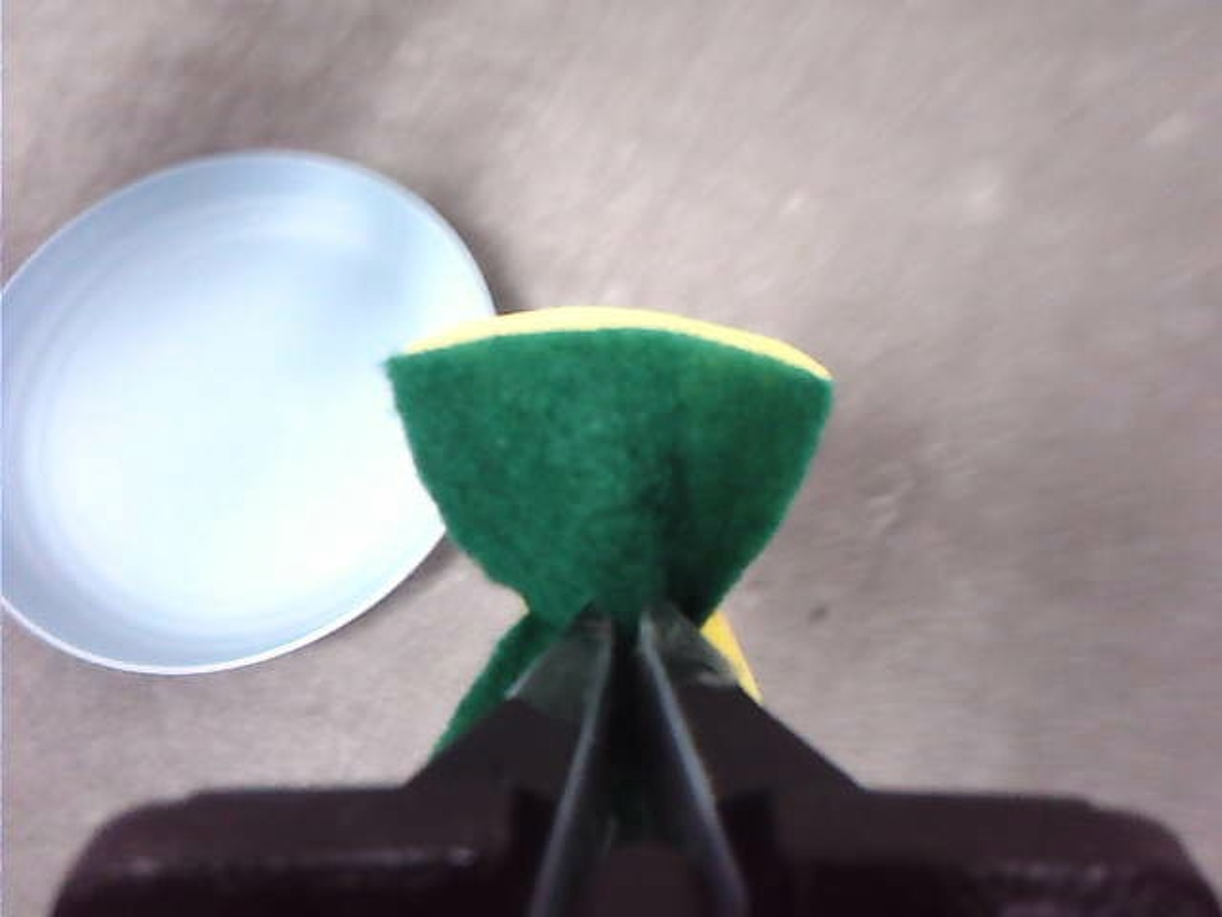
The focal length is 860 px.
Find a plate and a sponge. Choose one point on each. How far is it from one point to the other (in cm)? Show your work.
Plate: at (214, 495), depth ~ 31.7 cm
Sponge: at (613, 457), depth ~ 13.5 cm
Gap across the image ~ 15.0 cm
Depth gap = 31.7 - 13.5 = 18.2 cm
Straight-line distance = sqrt(gap across the image**2 + depth gap**2) = sqrt(15.0**2 + 18.2**2) = 23.6 cm
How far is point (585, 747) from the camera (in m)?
0.090
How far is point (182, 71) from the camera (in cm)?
38.9
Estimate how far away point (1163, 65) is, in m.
0.368
